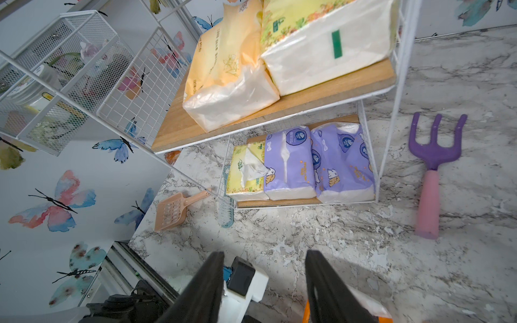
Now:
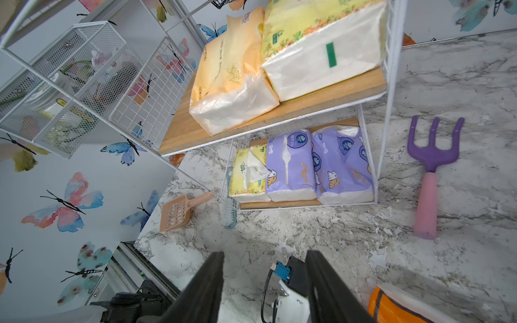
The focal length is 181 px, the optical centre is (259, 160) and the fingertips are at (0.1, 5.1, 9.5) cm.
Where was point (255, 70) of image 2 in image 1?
[254, 61]
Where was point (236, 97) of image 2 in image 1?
[233, 91]
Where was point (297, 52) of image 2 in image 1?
[299, 41]
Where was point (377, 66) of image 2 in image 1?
[386, 57]
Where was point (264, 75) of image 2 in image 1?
[264, 67]
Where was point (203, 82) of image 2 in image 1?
[197, 75]
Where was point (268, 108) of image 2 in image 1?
[268, 103]
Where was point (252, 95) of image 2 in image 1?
[251, 88]
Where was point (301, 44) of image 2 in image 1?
[305, 32]
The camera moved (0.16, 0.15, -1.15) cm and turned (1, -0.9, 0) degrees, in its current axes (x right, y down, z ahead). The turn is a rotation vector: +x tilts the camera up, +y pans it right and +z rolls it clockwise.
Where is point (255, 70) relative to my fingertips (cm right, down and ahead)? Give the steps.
In image 1: (254, 61)
Lens distortion: small
With the camera's turn undone = (254, 61) rotated by (-1, 0.9, 0) degrees = (257, 65)
Parallax in y = 65 - 70 = -5 px, too small to triangulate
Estimated depth: about 16.5 cm
Right of the camera: about -0.4 cm
Down from the camera: about -7.7 cm
Offset = (right, down, depth) - fingertips = (-0.4, -7.7, 16.5) - (0.1, 5.1, 9.5) = (-0.5, -12.8, 7.0) cm
Is that point where the fingertips would close? no
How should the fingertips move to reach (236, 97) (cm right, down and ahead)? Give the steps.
In image 1: (233, 91)
Lens distortion: small
With the camera's turn undone = (233, 91) rotated by (-1, 0.9, 0) degrees = (236, 95)
Parallax in y = 95 - 97 = -2 px, too small to triangulate
Estimated depth: about 17.4 cm
Right of the camera: about -2.2 cm
Down from the camera: about -5.6 cm
Offset = (right, down, depth) - fingertips = (-2.2, -5.6, 17.4) - (0.1, 5.1, 9.5) = (-2.3, -10.7, 7.9) cm
Is that point where the fingertips would close? no
